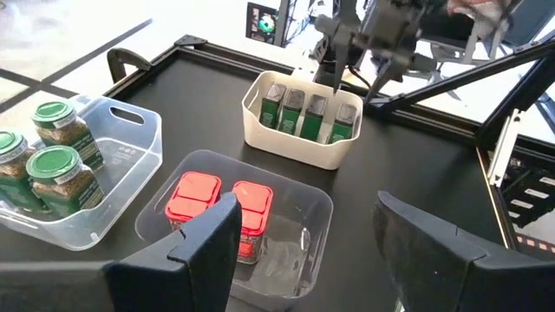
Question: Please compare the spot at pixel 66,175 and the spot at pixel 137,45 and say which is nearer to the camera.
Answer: the spot at pixel 66,175

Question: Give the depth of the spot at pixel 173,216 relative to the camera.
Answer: about 29.8 centimetres

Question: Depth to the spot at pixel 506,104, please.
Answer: about 52.6 centimetres

